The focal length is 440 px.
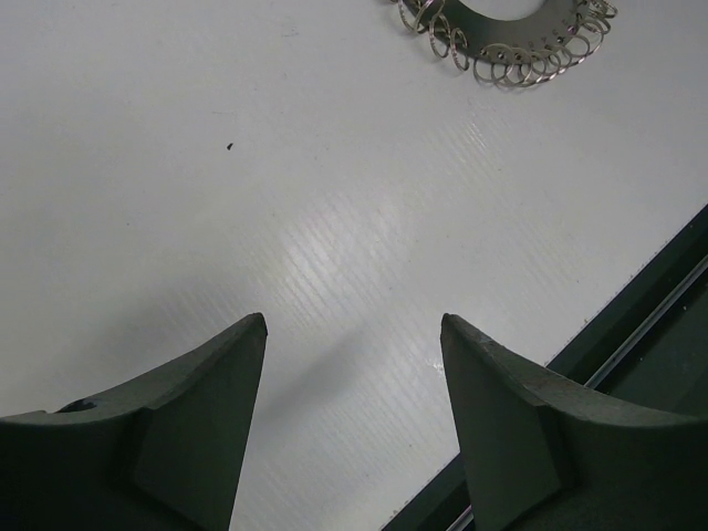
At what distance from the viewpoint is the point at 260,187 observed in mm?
211

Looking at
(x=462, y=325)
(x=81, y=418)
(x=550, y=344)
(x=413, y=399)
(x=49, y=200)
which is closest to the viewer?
(x=81, y=418)

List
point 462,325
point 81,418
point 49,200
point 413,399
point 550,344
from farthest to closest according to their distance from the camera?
1. point 550,344
2. point 413,399
3. point 49,200
4. point 462,325
5. point 81,418

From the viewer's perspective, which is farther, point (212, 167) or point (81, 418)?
point (212, 167)

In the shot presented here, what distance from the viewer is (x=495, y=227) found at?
242 mm

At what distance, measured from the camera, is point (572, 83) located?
0.265m

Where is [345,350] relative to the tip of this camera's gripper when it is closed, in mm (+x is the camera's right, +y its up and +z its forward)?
(-4, -21, 66)

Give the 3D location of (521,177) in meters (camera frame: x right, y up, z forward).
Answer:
(0.095, 0.055, 0.249)

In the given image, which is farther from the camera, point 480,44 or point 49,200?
point 480,44

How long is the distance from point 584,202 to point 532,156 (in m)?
0.044

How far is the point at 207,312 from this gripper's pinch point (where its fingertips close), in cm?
8.4

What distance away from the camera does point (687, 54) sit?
29.2cm

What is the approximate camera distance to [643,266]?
26.8 cm

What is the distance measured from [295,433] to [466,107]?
19.6 centimetres

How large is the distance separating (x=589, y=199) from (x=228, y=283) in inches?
8.44

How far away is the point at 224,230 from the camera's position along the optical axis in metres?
0.205

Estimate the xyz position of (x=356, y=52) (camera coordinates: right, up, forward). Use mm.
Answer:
(0, 117, 230)

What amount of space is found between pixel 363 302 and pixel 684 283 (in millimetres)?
217

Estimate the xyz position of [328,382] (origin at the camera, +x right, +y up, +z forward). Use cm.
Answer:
(-1.4, -5.3, 21.2)

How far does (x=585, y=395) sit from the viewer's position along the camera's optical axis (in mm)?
79

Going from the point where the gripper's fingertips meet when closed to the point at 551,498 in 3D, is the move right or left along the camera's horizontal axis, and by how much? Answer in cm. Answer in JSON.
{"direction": "right", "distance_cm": 3.2}

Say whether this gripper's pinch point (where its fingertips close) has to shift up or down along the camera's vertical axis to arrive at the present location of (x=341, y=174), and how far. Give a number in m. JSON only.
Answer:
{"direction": "up", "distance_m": 0.067}

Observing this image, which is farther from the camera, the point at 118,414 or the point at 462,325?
the point at 462,325

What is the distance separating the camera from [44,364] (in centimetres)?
18.2

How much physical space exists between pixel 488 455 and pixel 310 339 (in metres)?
0.126

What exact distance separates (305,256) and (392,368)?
72 mm

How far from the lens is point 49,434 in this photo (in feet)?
0.152
